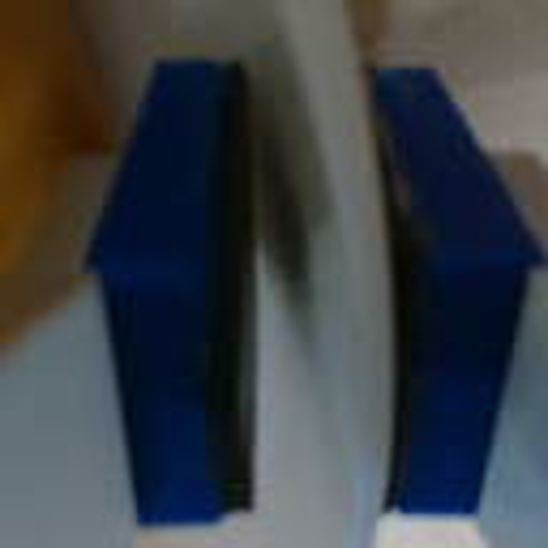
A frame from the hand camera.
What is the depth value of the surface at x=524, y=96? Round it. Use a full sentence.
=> Seen from the camera, the surface at x=524, y=96 lies at a depth of 0.09 meters.
